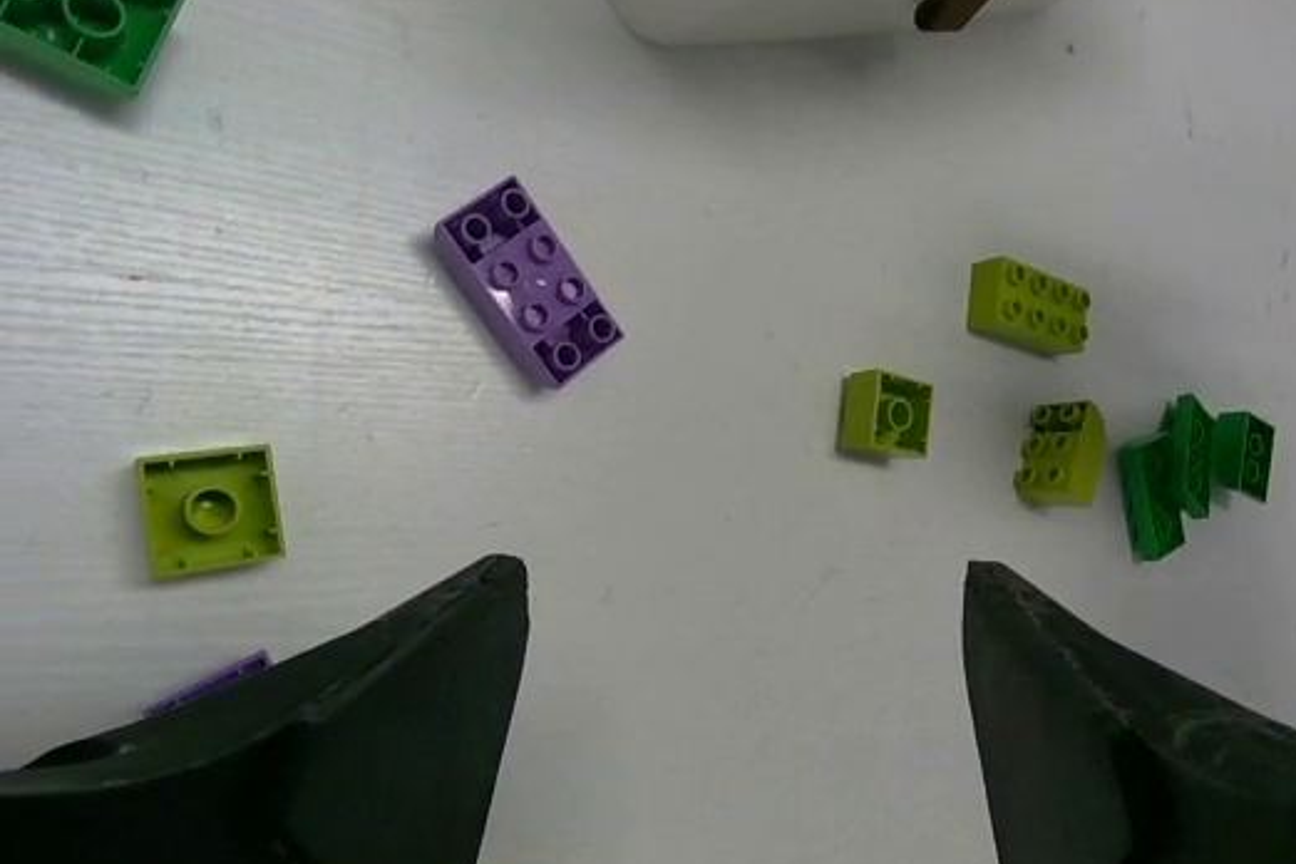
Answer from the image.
1. With the wrist camera held in place, toward which side should the larger yellow-green brick at pixel (1024,306) be moved to centre it horizontally in the image?
left
2. Do you think the larger yellow-green brick at pixel (1024,306) is narrow enough for the gripper fingers if they open to 2 cm? True or false?
false
3. Across the image, toward the purple lego at pixel (500,249), which way does the larger yellow-green brick at pixel (1024,306) need to go? Left or right?
left
